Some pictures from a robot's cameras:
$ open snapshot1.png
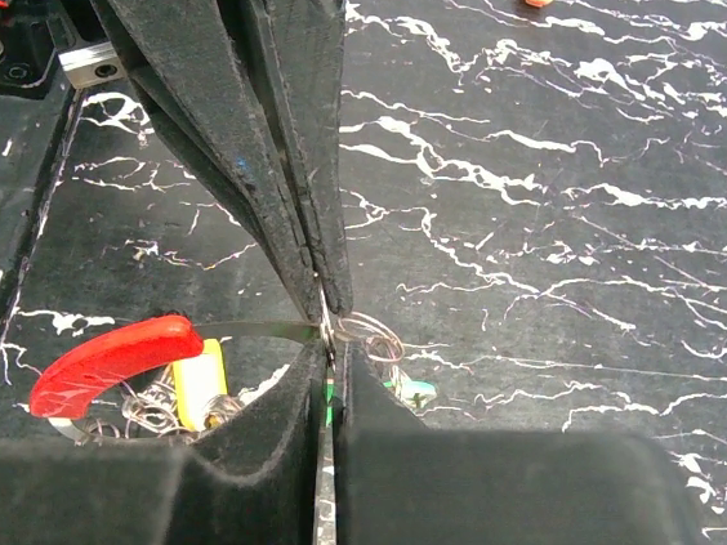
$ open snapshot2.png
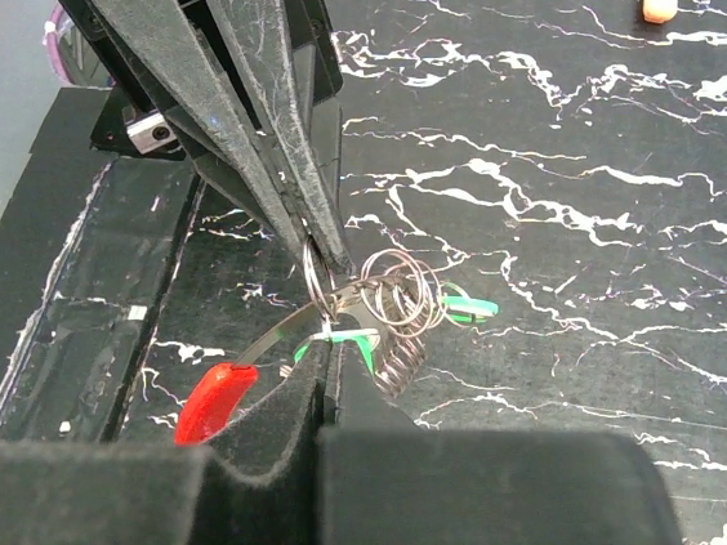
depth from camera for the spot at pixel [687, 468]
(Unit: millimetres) It's about 286 mm away.
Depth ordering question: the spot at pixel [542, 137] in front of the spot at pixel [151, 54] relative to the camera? no
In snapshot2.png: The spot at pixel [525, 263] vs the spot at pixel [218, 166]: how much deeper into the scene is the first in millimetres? The gap is 158 mm.
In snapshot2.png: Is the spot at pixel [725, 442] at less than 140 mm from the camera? no
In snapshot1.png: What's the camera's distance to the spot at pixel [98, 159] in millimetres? Somewhere near 303 mm.
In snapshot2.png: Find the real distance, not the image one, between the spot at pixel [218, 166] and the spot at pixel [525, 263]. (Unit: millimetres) Around 218 mm.
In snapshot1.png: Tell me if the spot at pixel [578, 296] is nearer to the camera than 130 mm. no
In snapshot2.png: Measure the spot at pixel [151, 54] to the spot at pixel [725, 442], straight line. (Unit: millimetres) About 321 mm apart.
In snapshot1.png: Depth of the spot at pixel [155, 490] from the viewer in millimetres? Looks like 33 mm.
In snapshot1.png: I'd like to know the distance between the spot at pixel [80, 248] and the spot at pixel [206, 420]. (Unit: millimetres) approx 109 mm
